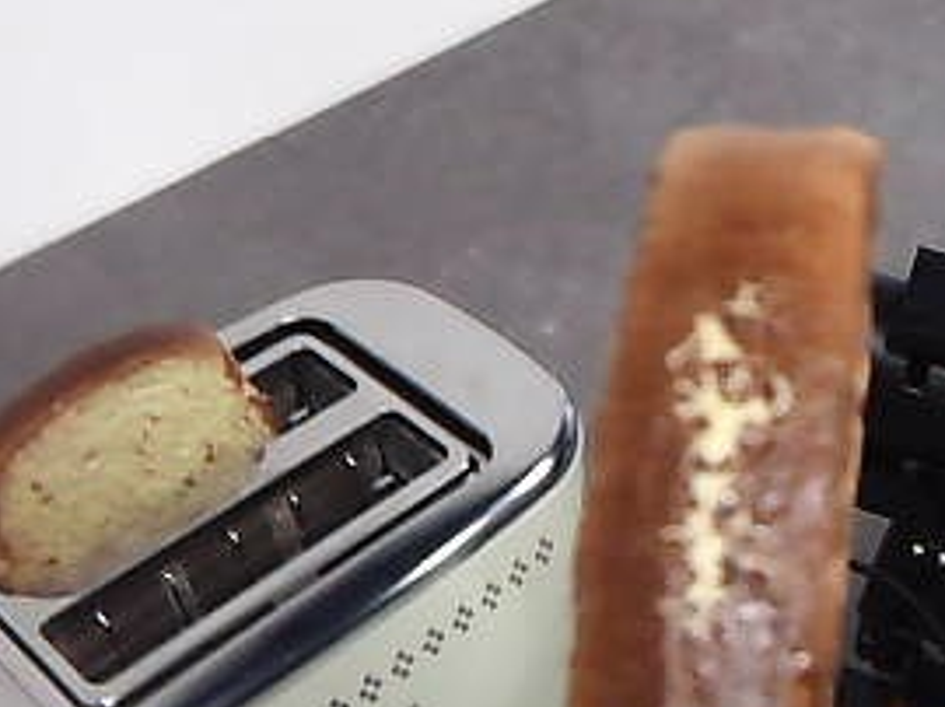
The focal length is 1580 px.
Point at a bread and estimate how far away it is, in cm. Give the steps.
Location: (141, 435)
Edges: (55, 372), (158, 539)
Apparent size = sqrt((158 - 55)^2 + (539 - 372)^2) = 196 px
Physical size: about 6.5 cm
Depth = focal length * physical size / apparent size = 1580 * 6.5 / 196 = 52.4 cm
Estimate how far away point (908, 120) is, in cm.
101.0
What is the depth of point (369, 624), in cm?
49.8
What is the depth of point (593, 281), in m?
0.897
